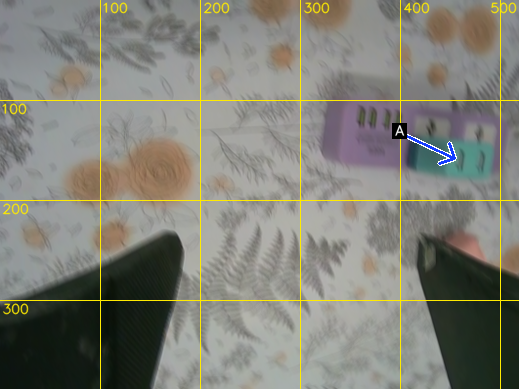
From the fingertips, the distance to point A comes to 15.5 centimeters.
